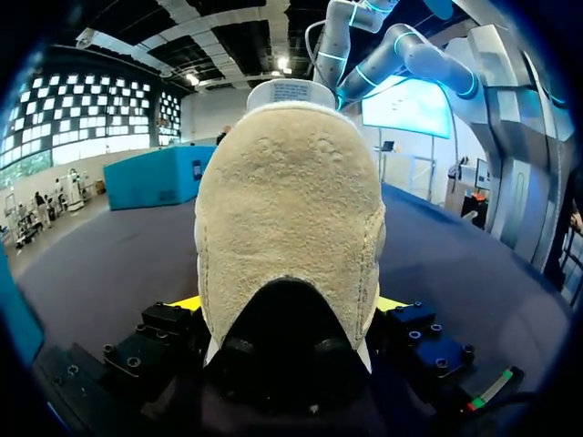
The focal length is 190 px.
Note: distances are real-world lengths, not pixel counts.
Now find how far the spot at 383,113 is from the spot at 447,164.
1.74 m

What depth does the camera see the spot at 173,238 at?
0.24 m

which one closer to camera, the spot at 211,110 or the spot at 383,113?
the spot at 383,113

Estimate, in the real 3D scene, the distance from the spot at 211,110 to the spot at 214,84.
1.00 m

